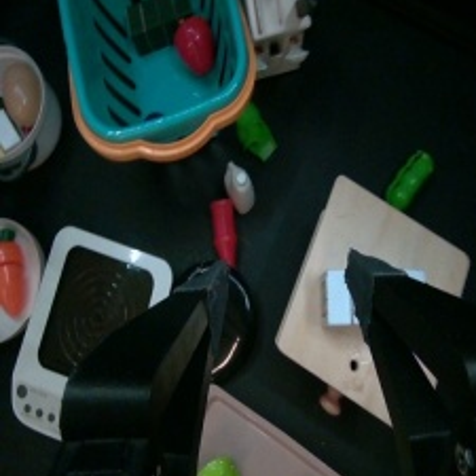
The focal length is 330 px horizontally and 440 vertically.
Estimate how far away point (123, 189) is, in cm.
46.3
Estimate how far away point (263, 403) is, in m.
0.418
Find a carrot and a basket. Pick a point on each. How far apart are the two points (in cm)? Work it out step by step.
Carrot: at (11, 259), depth ≈ 41.6 cm
Basket: at (123, 98), depth ≈ 44.2 cm
Difference in the image plane ≈ 20.7 cm
Depth difference = 44.2 − 41.6 = 2.6 cm
Total distance = √(difference in the image plane² + depth difference²) = √(20.7² + 2.6²) = 20.9 cm
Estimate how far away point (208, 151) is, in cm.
47.5
